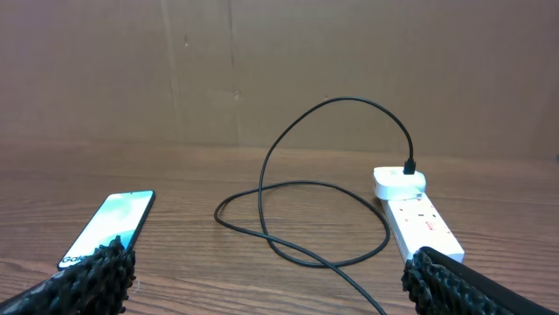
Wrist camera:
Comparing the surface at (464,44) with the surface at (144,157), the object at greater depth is the surface at (144,157).
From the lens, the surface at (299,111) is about 610 mm away.
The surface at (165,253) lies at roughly 352 mm from the camera.
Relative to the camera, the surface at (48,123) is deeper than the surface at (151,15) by 136 mm.
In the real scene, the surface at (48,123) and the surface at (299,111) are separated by 631 mm, point to point.
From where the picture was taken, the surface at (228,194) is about 474 mm away.
